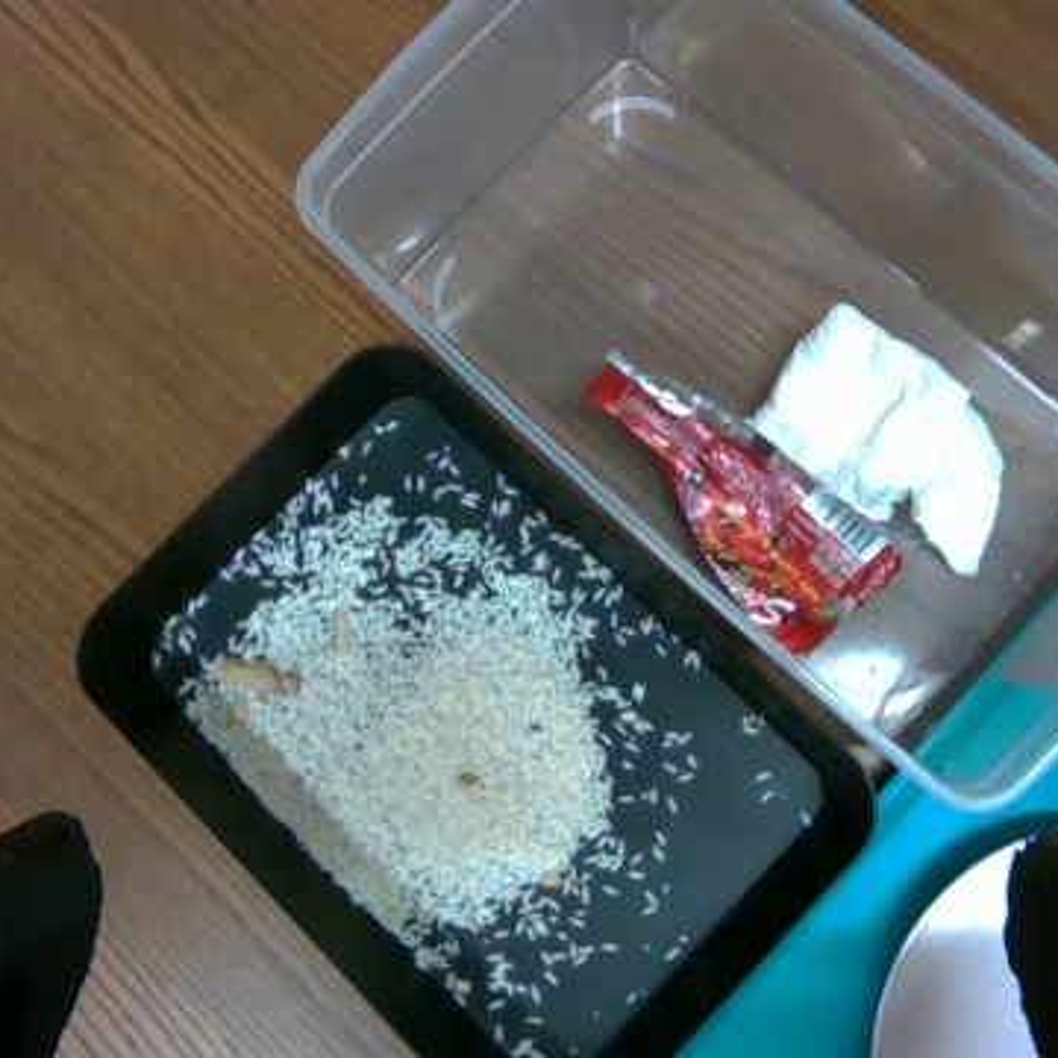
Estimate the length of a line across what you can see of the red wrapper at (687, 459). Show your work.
Physical span ≈ 13.3 cm
Edge pixels: (596, 379), (857, 608)
Span in the image = √((857 - 596)² + (608 - 379)²) = 347 px
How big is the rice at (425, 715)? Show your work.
Physical span ≈ 19.0 cm
Edge pixels: (259, 536), (565, 866)
Span in the image = √((565 - 259)² + (866 - 536)²) = 450 px
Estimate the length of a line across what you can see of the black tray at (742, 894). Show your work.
Physical span ≈ 28.4 cm
Edge pixels: (227, 486), (726, 993)
Span in the image = √((726 - 227)² + (993 - 486)²) = 711 px
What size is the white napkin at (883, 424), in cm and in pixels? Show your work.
Physical span ≈ 9.8 cm
Edge pixels: (789, 363), (998, 500)
Span in the image = √((998 - 789)² + (500 - 363)²) = 250 px
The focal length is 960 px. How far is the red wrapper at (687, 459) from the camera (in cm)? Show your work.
Distance from the camera = focal length · physical span / span in the image = 960 · 13.3 / 347 = 36.8 cm
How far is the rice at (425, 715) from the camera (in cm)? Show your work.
Distance from the camera = focal length · physical span / span in the image = 960 · 19.0 / 450 = 40.5 cm
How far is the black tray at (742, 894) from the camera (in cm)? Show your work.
Distance from the camera = focal length · physical span / span in the image = 960 · 28.4 / 711 = 38.3 cm
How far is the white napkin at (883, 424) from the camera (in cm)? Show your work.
Distance from the camera = focal length · physical span / span in the image = 960 · 9.8 / 250 = 37.6 cm
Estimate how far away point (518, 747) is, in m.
0.395
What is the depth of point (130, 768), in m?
0.407
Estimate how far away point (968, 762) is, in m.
0.322
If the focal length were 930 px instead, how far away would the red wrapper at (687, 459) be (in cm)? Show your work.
Distance from the camera = focal length · physical span / span in the image = 930 · 13.3 / 347 = 35.6 cm
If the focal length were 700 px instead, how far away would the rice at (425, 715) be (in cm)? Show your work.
Distance from the camera = focal length · physical span / span in the image = 700 · 19.0 / 450 = 29.6 cm
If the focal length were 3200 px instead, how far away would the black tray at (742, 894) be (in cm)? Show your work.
Distance from the camera = focal length · physical span / span in the image = 3200 · 28.4 / 711 = 127.8 cm
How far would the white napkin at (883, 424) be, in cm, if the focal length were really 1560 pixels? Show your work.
Distance from the camera = focal length · physical span / span in the image = 1560 · 9.8 / 250 = 61.2 cm
